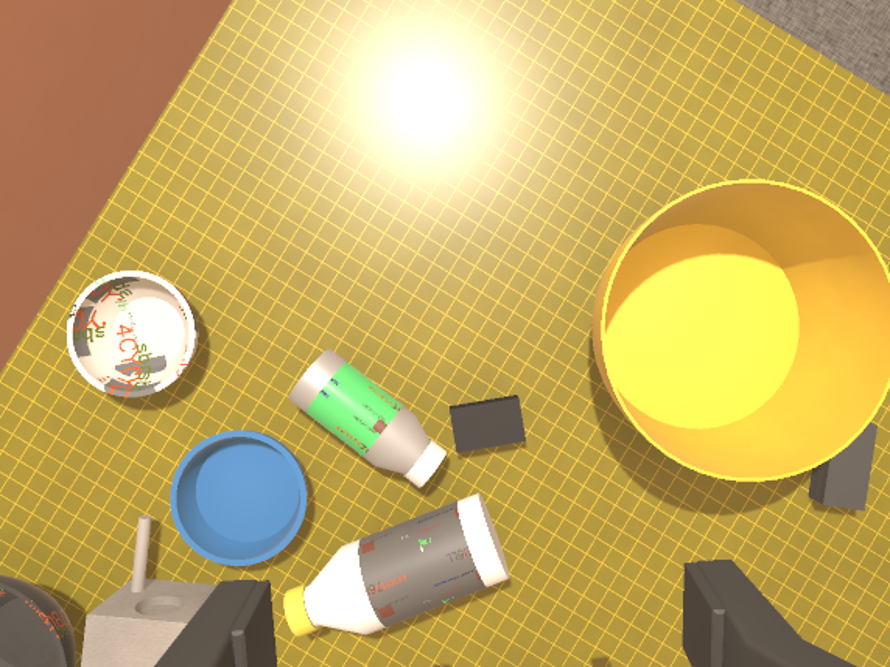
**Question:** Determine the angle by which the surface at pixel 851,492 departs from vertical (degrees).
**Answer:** 90

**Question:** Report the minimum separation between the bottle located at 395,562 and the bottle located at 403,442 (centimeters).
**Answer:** 1.7

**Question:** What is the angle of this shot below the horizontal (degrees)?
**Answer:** 87

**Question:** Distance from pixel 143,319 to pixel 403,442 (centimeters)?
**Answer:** 20.2

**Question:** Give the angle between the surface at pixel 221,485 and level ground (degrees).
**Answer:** 0

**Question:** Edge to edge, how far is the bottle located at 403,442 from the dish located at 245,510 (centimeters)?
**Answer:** 2.7

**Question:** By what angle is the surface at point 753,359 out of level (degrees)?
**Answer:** 0

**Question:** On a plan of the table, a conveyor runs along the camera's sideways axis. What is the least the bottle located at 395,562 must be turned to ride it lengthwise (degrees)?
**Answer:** 21

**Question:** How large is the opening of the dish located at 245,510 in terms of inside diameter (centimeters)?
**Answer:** 8.2

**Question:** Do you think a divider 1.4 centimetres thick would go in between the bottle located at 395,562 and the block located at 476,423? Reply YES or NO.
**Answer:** YES

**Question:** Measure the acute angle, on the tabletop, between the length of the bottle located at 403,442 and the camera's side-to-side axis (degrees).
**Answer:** 38

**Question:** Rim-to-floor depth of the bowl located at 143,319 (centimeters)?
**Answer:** 2.5

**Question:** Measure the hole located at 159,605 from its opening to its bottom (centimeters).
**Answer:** 0.6

